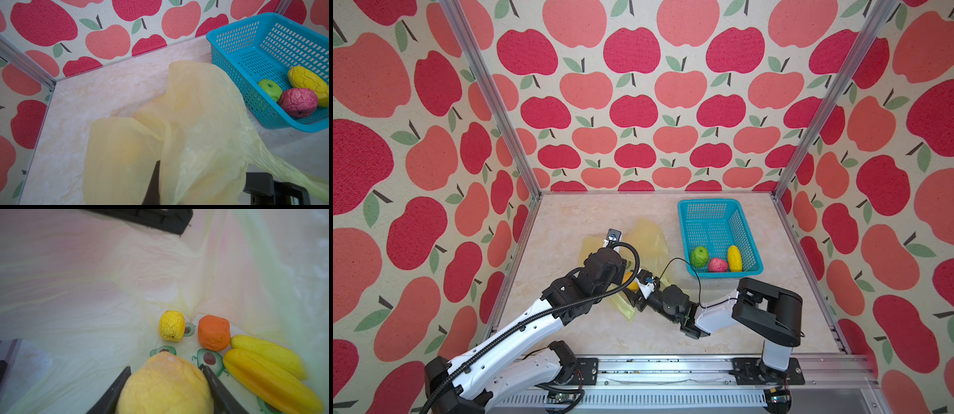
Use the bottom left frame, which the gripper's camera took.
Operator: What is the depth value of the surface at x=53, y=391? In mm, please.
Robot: Approximately 195mm.
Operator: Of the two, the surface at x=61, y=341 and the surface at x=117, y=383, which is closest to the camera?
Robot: The surface at x=117, y=383.
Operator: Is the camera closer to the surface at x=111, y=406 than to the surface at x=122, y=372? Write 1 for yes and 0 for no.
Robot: 1
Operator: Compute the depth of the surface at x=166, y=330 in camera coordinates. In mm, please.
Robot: Approximately 251mm.
